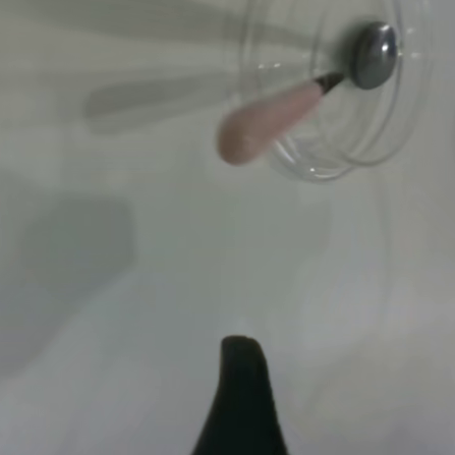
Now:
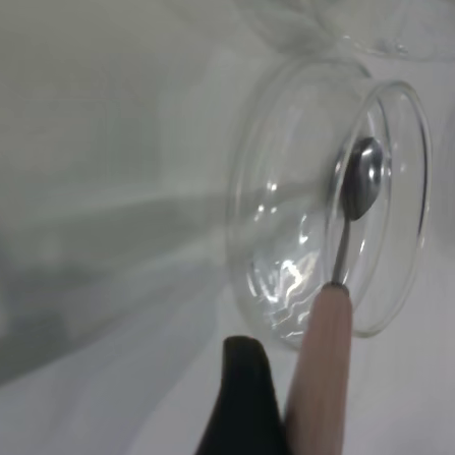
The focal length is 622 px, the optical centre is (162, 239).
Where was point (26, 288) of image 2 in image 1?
[77, 41]
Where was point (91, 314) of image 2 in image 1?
[123, 83]
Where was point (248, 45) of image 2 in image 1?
out of view
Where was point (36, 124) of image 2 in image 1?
out of view
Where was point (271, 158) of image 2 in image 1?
[292, 21]
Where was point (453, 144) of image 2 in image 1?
out of view
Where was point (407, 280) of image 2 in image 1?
[426, 192]
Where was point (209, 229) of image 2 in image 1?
[228, 59]
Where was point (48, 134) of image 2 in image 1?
out of view
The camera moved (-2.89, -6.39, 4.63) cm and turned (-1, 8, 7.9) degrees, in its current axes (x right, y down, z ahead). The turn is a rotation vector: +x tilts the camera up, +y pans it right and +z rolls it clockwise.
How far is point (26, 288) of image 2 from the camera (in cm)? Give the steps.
Match in image 1: (77, 41)
Lens distortion: small
With the camera's turn undone = (77, 41) rotated by (1, -8, -7.9) degrees = (-43, 43)
Shift in y = 43 - 288 = -245 px
Pixels from centre = 43 - 239 = -196 px
Depth = (focal length · move down - pixels from centre · move ahead) / shift = (622 · (-6.39) - (-196) · 4.63) / (-245) = (-3974.58 - (-907.48)) / (-245) = -3067.1 / (-245) = 12.5 cm
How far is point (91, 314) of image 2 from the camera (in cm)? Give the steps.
Match in image 1: (123, 83)
Lens distortion: small
With the camera's turn undone = (123, 83) rotated by (1, -8, -7.9) degrees = (12, 81)
Shift in y = 81 - 314 = -233 px
Pixels from centre = 81 - 239 = -158 px
Depth = (focal length · move down - pixels from centre · move ahead) / shift = (622 · (-6.39) - (-158) · 4.63) / (-233) = (-3974.58 - (-731.54)) / (-233) = -3243.04 / (-233) = 13.9 cm
